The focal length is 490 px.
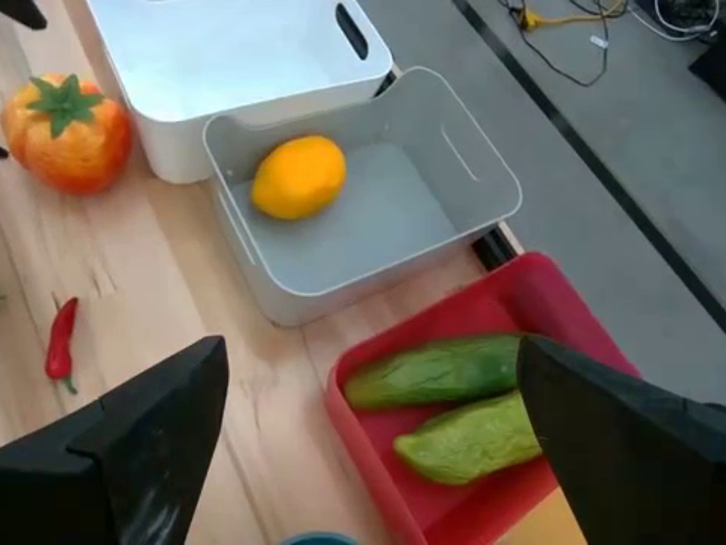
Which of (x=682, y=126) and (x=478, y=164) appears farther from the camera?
(x=682, y=126)

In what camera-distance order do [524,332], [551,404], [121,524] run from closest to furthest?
[121,524] → [551,404] → [524,332]

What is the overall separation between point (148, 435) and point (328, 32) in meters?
0.432

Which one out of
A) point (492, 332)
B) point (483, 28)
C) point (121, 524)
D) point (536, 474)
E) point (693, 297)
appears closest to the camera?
point (121, 524)

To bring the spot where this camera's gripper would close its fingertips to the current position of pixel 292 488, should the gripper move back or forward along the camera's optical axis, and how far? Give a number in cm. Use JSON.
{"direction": "forward", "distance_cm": 19.4}

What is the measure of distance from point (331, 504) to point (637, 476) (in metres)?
0.266

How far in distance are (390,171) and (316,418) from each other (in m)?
0.218

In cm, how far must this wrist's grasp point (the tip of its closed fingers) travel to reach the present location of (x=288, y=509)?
23.2

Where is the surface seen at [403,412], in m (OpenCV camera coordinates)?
(0.027, 0.095, 0.338)

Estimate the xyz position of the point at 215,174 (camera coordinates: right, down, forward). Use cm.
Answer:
(-9.1, -6.0, 29.9)

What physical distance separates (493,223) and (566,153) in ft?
5.460

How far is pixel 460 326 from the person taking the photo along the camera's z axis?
0.381 metres

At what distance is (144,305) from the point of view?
12.82 inches

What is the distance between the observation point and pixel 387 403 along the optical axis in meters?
0.320

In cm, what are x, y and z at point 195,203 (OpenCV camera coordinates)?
(-12.8, -5.3, 37.0)

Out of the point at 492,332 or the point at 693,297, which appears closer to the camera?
the point at 492,332

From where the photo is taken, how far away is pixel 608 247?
5.490 feet

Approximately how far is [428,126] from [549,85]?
1816mm

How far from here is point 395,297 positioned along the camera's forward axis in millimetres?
384

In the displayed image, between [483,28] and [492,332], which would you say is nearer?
[492,332]

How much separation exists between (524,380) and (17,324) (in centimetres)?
31.7

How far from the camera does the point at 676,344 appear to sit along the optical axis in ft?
5.143

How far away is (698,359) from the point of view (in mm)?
1565

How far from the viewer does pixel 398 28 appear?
6.236 feet

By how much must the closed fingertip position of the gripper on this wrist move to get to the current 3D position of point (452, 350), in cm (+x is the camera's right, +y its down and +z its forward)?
(5.7, 3.3, 22.5)

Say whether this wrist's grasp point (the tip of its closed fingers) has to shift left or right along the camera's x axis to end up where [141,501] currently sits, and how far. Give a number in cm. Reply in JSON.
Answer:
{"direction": "left", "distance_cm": 3.4}

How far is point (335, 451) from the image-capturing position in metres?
0.321
